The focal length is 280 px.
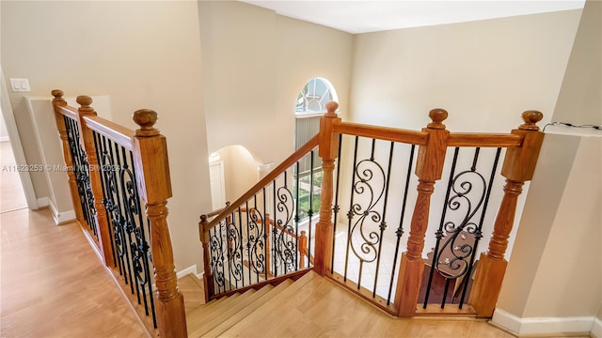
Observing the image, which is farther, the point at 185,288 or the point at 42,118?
the point at 185,288

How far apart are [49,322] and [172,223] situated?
6.42 feet

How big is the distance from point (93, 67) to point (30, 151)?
0.94 meters

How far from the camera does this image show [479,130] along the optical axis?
15.9ft

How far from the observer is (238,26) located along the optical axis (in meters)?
4.04

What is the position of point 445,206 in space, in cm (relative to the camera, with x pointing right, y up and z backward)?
(76, -19, -146)

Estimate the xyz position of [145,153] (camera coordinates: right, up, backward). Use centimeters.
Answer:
(-52, 5, -93)

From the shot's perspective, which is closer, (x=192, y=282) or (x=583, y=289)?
(x=583, y=289)

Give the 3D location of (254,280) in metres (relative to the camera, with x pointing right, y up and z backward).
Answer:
(-0.73, -1.76, -4.41)

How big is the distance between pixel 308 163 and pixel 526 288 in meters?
5.39

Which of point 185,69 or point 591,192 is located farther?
point 185,69

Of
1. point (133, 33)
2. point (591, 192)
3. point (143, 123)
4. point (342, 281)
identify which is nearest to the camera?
point (143, 123)

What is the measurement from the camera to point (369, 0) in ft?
12.0

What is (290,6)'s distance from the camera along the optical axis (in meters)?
4.11

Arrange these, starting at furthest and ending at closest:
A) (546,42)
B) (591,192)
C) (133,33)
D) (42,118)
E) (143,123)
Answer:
(546,42) > (133,33) > (42,118) > (591,192) > (143,123)

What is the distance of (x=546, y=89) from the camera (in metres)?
4.10

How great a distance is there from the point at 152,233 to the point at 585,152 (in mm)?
1719

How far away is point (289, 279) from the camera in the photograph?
205cm

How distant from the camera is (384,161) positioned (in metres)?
6.18

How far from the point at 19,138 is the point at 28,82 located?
1.73ft

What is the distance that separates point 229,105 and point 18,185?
8.68 feet

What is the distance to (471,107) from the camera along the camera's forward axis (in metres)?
4.84

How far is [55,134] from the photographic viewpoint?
7.38 feet
